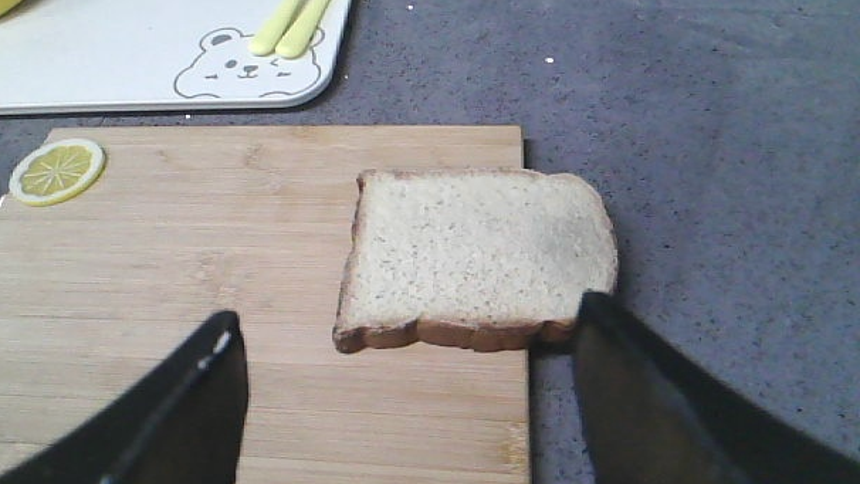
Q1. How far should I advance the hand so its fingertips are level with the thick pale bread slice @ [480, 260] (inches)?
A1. Around 8.6 in.

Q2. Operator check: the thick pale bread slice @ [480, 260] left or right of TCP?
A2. Right.

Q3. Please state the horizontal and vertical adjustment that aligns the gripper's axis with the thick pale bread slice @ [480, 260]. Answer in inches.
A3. Right: 1.4 in; down: 4.0 in.

